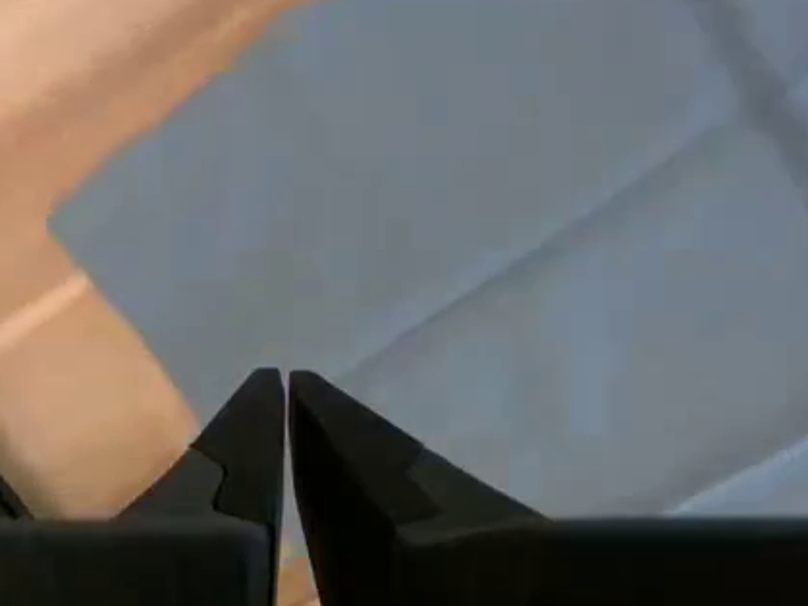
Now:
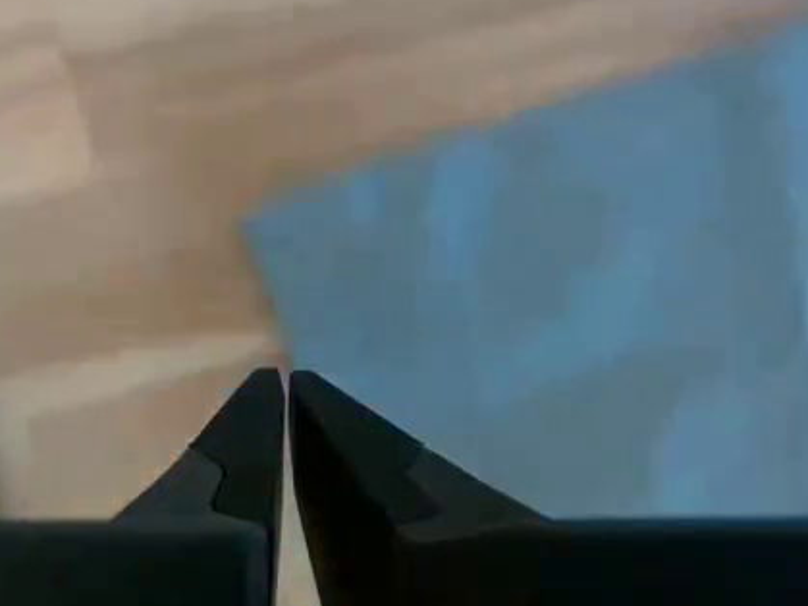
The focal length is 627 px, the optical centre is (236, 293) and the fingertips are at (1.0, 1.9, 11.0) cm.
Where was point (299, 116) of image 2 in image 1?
[65, 152]
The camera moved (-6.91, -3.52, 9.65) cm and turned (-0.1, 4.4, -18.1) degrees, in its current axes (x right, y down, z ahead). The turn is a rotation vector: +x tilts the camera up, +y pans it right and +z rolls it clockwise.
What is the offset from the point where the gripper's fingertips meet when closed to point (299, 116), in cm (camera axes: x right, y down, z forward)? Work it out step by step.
Match in image 1: (65, 152)
Lens distortion: small
With the camera's turn undone = (65, 152) rotated by (0.1, -4.4, 18.1) degrees = (67, 93)
Parallax in x = 67 - 299 = -232 px
Pixels from centre = 67 - 236 = -169 px
Depth = (focal length × move right - pixels from centre × move ahead) / parallax = (627 × (-6.91) - (-169) × 9.65) / (-232) = (-4332.57 - (-1630.85)) / (-232) = -2701.72 / (-232) = 11.6 cm
Right of the camera = (x - centre x) × depth / focal length = (299 - 236) × 11.6 / 627 = 1.2 cm
Down from the camera = (y - centre y) × depth / focal length = (116 - 293) × 11.6 / 627 = -3.3 cm
From the fingertips = (right, down, depth) - fingertips = (1.2, -3.3, 11.6) - (1.0, 1.9, 11.0) = (0.2, -5.2, 0.6) cm
Is that point where the fingertips would close? no
